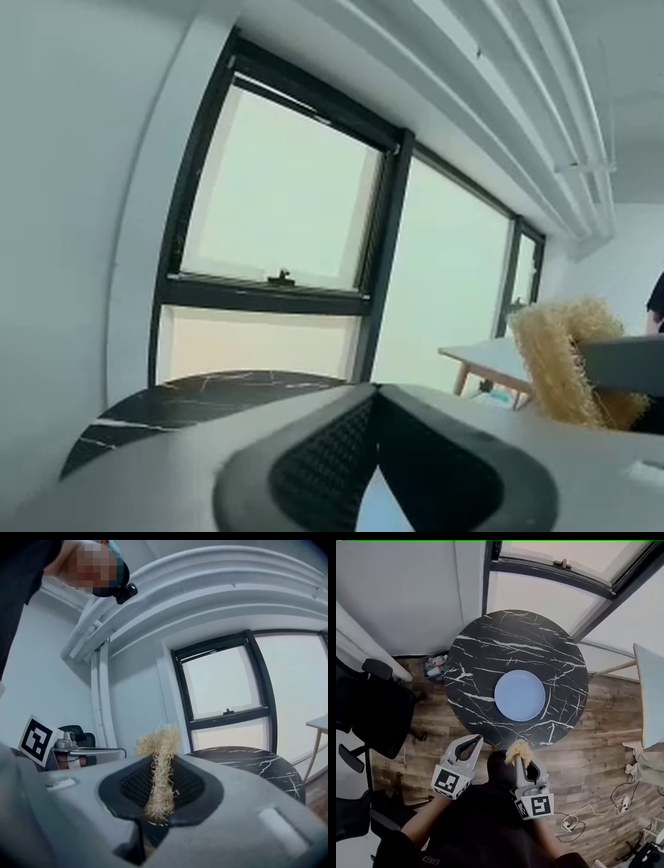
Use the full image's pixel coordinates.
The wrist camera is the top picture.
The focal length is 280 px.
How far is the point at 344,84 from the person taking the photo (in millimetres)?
1019

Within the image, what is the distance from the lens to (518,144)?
1428 millimetres

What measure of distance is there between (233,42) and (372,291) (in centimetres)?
114.5

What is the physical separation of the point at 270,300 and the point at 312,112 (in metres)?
0.743

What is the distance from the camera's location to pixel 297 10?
66.6 centimetres

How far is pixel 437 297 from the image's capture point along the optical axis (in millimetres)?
1678

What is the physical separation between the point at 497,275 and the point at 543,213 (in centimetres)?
68.1

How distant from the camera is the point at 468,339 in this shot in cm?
197.5

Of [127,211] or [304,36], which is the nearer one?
[127,211]

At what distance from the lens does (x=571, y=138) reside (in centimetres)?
122.3

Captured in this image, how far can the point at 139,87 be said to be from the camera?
0.505 m

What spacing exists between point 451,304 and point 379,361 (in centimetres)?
68.3

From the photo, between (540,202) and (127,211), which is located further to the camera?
(540,202)

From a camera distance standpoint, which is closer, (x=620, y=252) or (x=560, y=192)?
(x=560, y=192)

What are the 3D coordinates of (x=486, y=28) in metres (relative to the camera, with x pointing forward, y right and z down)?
(0.727, 0.526, -0.850)

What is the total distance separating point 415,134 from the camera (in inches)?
51.85

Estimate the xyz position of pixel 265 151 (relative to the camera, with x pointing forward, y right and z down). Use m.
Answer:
(1.029, -0.260, -0.429)

